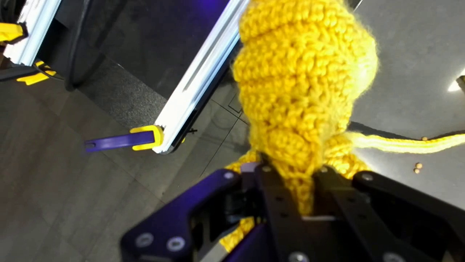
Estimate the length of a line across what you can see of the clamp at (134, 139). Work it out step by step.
Actual size: about 9.3 cm
Opposite edges: (86, 148), (163, 134)
Size in the image = sqrt((163 - 86)^2 + (148 - 134)^2) = 78 px
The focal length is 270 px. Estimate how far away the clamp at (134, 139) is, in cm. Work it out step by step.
Depth = focal length * actual size / size in the image = 270 * 9.3 / 78 = 32.2 cm
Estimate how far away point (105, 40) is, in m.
0.370
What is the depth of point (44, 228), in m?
1.704
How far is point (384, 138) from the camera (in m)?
0.302
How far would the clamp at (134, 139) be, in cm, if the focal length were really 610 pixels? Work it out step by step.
Depth = focal length * actual size / size in the image = 610 * 9.3 / 78 = 72.7 cm
